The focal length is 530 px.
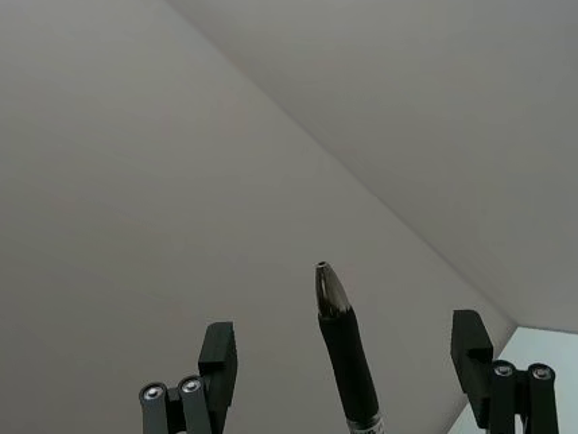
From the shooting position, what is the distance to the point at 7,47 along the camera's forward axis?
73.6 centimetres

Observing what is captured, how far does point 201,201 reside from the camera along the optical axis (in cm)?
77.5

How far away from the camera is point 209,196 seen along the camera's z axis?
0.779 metres

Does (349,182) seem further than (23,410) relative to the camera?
Yes

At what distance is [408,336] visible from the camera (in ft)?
2.724

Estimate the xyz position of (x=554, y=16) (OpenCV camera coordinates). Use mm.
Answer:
(175, -131, 326)

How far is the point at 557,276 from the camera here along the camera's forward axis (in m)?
0.631

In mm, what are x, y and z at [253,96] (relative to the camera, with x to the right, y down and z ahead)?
(-53, -185, 809)

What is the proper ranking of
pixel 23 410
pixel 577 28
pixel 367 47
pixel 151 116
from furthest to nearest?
pixel 151 116
pixel 23 410
pixel 367 47
pixel 577 28

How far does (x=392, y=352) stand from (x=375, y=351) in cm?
2.9

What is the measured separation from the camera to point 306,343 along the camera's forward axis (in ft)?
2.583

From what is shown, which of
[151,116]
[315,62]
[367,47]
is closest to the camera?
[367,47]

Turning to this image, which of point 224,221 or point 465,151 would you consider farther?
point 224,221

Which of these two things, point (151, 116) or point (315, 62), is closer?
point (315, 62)

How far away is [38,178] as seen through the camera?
2.394 ft

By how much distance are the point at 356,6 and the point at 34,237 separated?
514mm

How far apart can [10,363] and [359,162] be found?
52.7 cm

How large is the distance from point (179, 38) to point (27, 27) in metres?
0.205

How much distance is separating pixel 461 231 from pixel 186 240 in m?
0.384

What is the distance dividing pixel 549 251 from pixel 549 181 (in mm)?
142

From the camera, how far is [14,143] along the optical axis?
2.384 feet

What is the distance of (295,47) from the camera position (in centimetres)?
62.2

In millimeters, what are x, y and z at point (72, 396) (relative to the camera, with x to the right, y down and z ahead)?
(-274, 227, 713)
